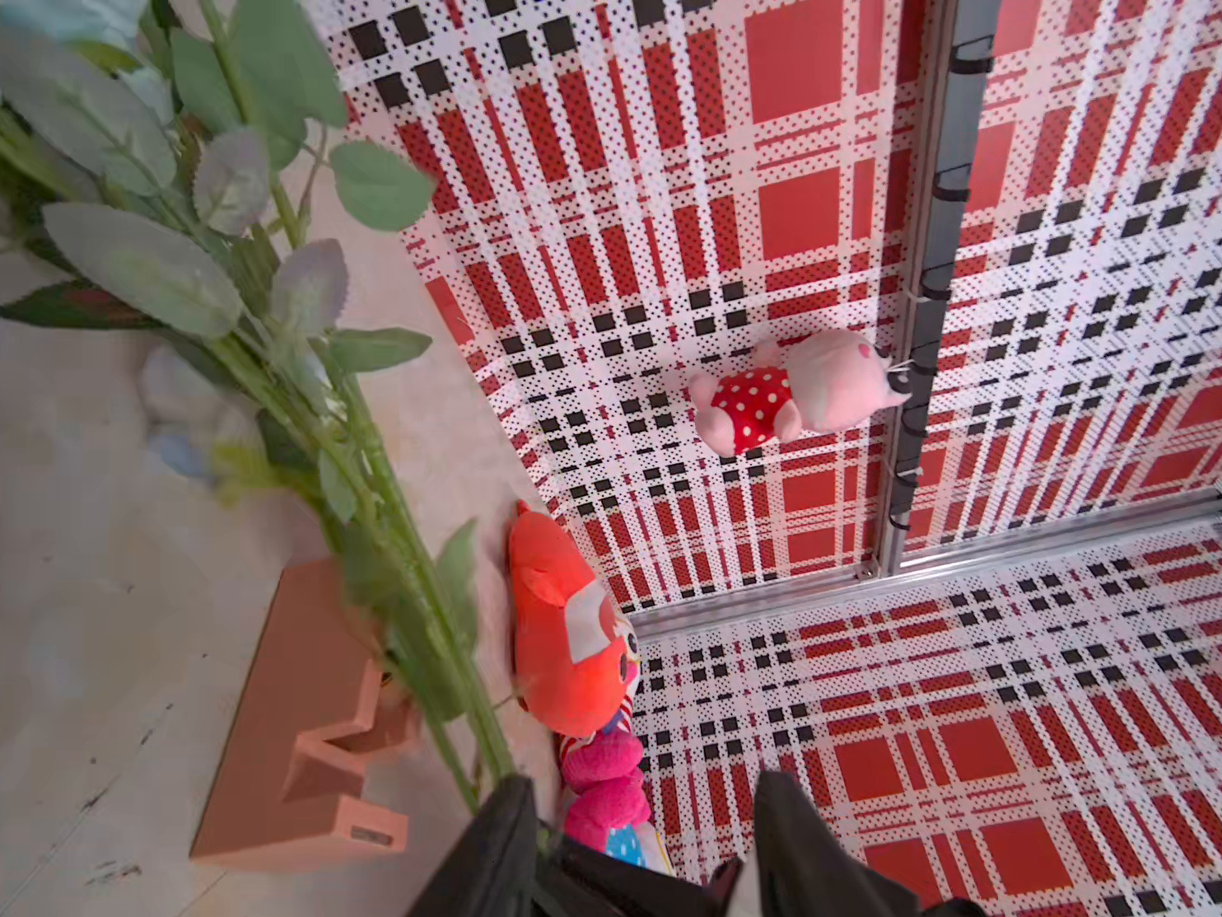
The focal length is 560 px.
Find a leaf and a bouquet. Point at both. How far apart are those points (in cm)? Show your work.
Leaf: at (133, 255), depth ≈ 15.4 cm
Bouquet: at (100, 121), depth ≈ 15.3 cm
Difference across the image ≈ 3.6 cm
Depth difference = 15.4 − 15.3 = 0.1 cm
Straight-line distance = √(difference across the image² + depth difference²) = √(3.6² + 0.1²) = 3.6 cm
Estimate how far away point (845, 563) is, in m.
0.890
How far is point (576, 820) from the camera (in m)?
0.500
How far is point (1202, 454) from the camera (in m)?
0.768
